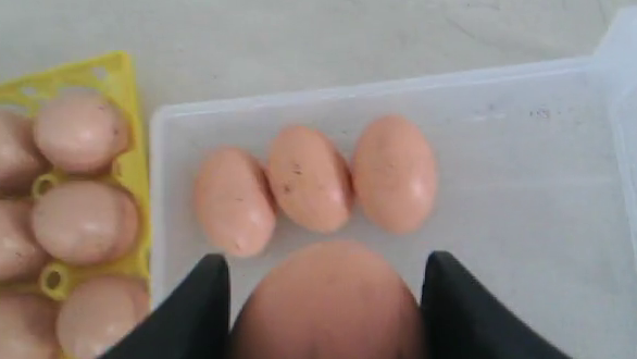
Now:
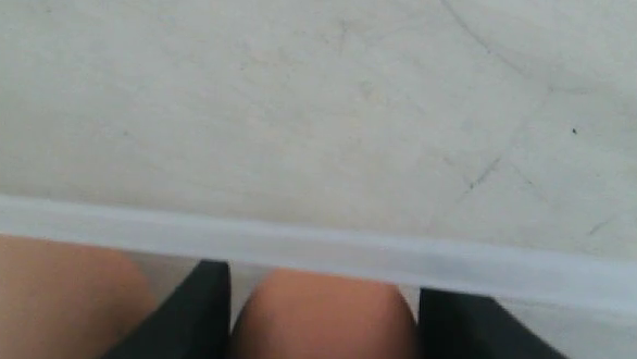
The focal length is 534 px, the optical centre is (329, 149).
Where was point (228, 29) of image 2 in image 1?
[357, 50]
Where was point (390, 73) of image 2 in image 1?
[438, 57]
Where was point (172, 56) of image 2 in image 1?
[331, 66]
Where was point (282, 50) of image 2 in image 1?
[384, 55]
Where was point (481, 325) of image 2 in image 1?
on the gripper
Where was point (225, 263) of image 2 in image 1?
on the gripper
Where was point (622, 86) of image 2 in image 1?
[544, 46]
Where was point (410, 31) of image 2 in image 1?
[444, 37]
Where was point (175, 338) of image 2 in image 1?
on the gripper
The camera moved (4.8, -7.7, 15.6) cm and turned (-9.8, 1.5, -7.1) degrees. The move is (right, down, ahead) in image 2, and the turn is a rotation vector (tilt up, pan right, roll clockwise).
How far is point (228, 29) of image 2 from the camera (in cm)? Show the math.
Same point in image 1: (357, 50)
Lens distortion: small
Corrected for the turn = (357, 50) rotated by (9.8, -1.5, 7.1) degrees = (362, -44)
Parallax in x = 362 - 228 = 134 px
Pixels from centre = 362 - 329 = 33 px
Depth = (focal length * move right - pixels from centre * move ahead) / parallax = (534 * 4.8 - 33 * 15.6) / 134 = (2563.2 - 514.8) / 134 = 2048.4 / 134 = 15.3 cm
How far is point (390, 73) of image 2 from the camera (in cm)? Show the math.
Same point in image 1: (438, 57)
Lens distortion: small
Corrected for the turn = (438, 57) rotated by (9.8, -1.5, 7.1) degrees = (445, -26)
Parallax in y = -26 - 73 = -99 px
Pixels from centre = -26 - 149 = -175 px
Depth = (focal length * move down - pixels from centre * move ahead) / parallax = (534 * (-7.7) - (-175) * 15.6) / (-99) = (-4111.8 - (-2730)) / (-99) = -1381.8 / (-99) = 14.0 cm
